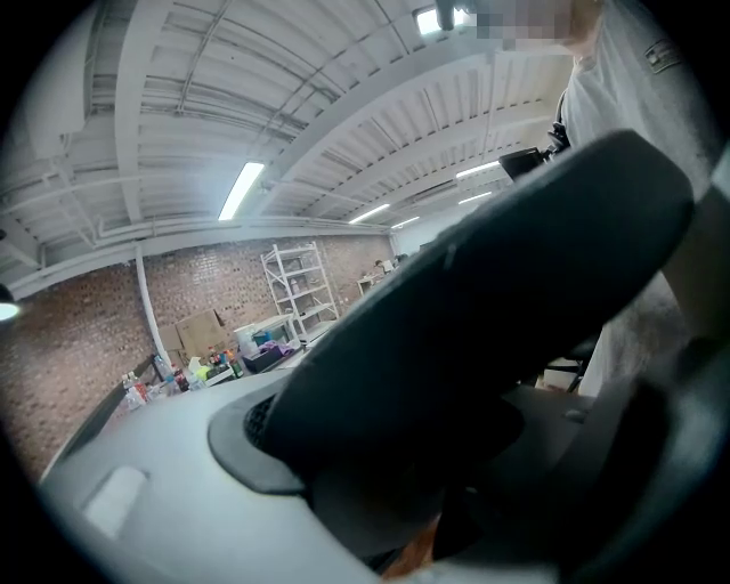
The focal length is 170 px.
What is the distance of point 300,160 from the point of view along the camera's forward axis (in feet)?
5.534

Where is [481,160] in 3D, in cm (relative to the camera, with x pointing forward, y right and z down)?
(293.9, 263.4, -294.1)

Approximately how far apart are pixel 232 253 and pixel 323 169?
212.4cm

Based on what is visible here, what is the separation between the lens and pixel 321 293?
3.944 metres

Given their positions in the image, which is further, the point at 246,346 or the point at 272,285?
the point at 272,285

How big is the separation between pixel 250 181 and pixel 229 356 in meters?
1.634

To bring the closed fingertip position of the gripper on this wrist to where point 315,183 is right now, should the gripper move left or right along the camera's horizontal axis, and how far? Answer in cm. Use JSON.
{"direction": "left", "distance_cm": 94.9}

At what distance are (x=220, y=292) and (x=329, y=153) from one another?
106.68 inches

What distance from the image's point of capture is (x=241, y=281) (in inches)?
101.81

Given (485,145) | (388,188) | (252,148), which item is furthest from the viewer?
(388,188)

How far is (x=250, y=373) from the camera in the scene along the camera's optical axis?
0.870 meters

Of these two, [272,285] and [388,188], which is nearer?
[272,285]

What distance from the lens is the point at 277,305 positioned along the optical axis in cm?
303.6

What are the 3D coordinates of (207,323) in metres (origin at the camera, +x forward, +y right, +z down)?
(0.862, -1.022, 0.222)

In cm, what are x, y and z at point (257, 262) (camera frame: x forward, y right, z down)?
(289.5, -204.2, -48.9)

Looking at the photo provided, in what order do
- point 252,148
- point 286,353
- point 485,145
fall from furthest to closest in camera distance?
point 485,145 > point 252,148 > point 286,353

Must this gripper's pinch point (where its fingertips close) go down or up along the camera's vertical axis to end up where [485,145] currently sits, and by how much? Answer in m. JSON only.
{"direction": "up", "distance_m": 3.063}

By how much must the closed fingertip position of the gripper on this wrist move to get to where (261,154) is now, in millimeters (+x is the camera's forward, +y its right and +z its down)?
(1523, -1317, -1741)

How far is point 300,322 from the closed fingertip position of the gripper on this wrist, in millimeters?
2992

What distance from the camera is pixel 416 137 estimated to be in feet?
7.072

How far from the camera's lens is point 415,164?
3081 millimetres

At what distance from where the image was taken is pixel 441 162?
314.1cm

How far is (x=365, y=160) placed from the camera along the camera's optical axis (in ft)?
8.369

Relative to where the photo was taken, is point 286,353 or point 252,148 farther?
point 252,148

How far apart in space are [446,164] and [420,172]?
2.141 ft

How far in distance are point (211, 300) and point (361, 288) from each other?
3.910 m

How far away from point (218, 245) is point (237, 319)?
1.302 metres
